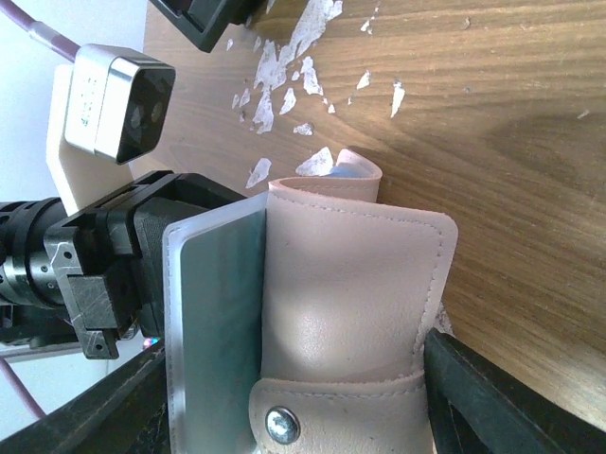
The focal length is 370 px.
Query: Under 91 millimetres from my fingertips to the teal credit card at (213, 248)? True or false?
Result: true
